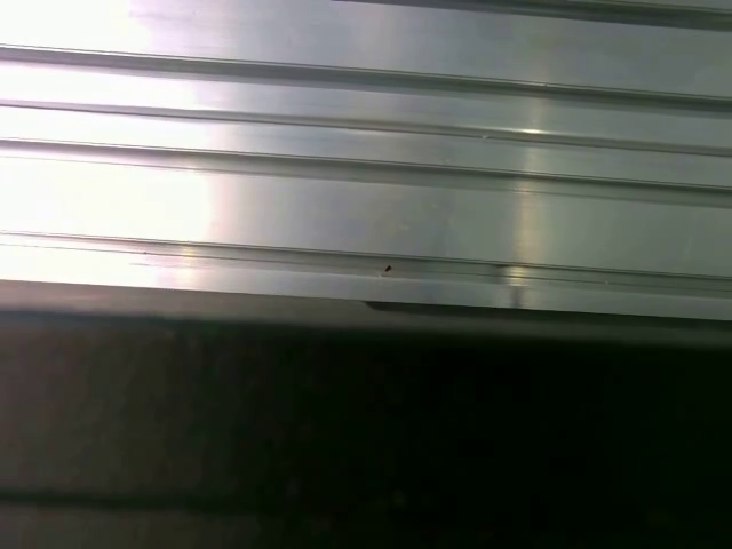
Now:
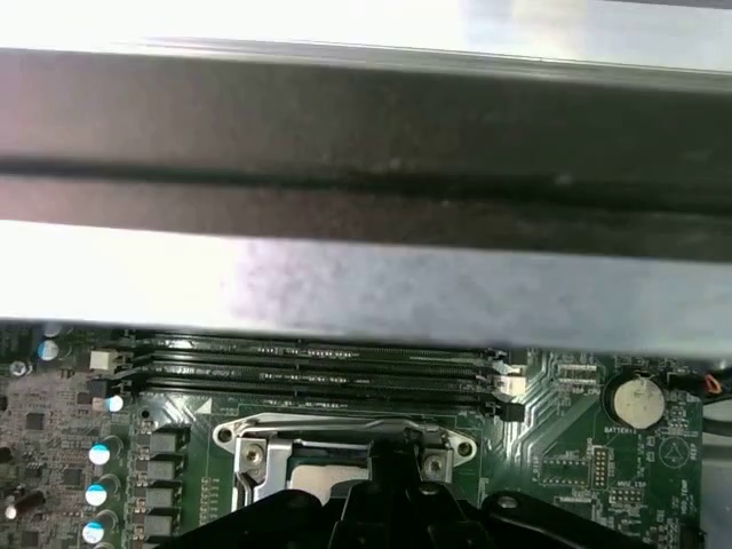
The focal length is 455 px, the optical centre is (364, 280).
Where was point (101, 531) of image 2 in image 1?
out of view
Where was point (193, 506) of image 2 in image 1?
out of view
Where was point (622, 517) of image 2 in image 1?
out of view
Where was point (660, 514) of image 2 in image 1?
out of view
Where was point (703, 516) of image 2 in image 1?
out of view
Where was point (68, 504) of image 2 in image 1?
out of view
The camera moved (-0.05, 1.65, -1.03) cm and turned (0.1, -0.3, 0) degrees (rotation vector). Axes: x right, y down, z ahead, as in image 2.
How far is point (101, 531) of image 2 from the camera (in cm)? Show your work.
Match in image 1: out of view, so can't triangulate
Estimated depth ~ 16.8 cm
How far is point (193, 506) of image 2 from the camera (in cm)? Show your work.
Match in image 1: out of view, so can't triangulate
Estimated depth ~ 17.7 cm
